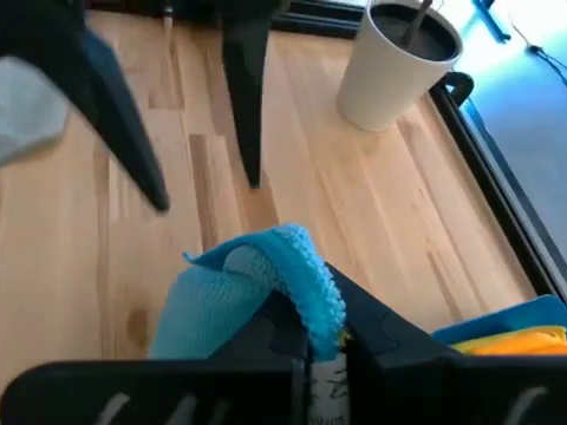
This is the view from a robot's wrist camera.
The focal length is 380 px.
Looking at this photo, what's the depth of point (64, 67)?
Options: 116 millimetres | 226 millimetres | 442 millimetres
116 millimetres
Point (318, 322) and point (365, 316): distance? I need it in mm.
9 millimetres
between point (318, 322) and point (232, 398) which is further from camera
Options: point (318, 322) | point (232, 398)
point (318, 322)
